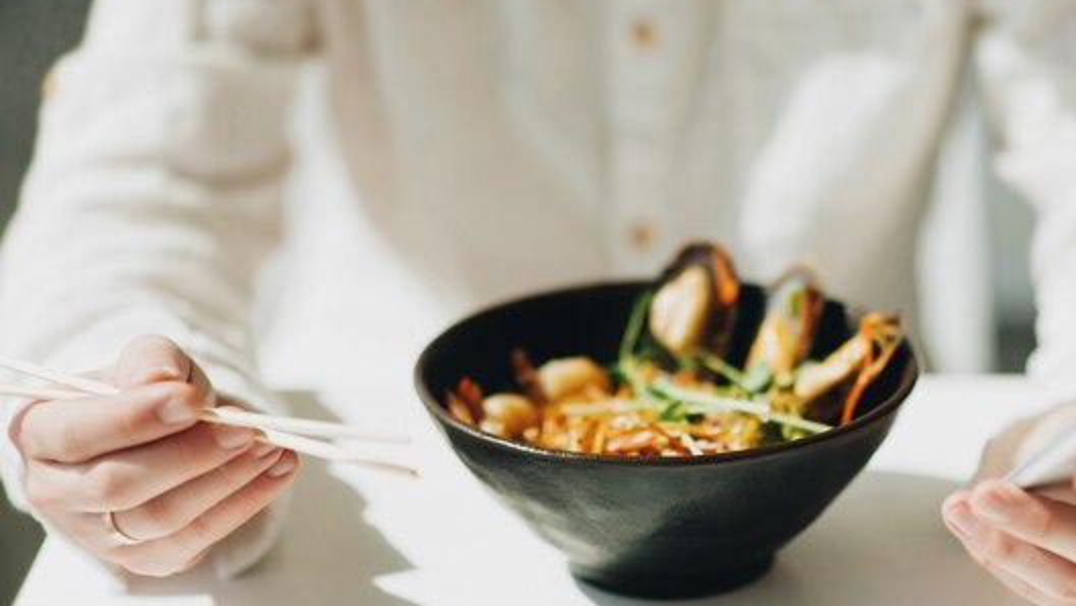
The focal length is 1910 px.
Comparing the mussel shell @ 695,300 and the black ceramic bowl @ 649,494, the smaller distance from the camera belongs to the black ceramic bowl.
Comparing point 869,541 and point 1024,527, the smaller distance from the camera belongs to point 1024,527.
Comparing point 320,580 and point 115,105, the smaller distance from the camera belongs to point 320,580.
